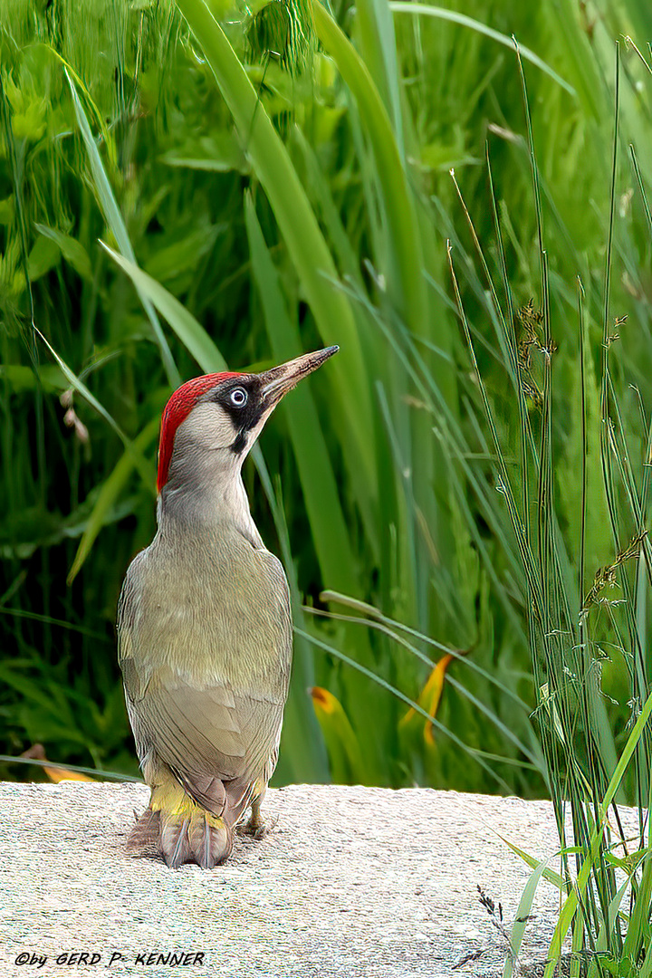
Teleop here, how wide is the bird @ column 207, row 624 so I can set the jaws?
Looks like 3.4 in.
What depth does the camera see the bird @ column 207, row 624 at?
Its depth is about 34.9 in.
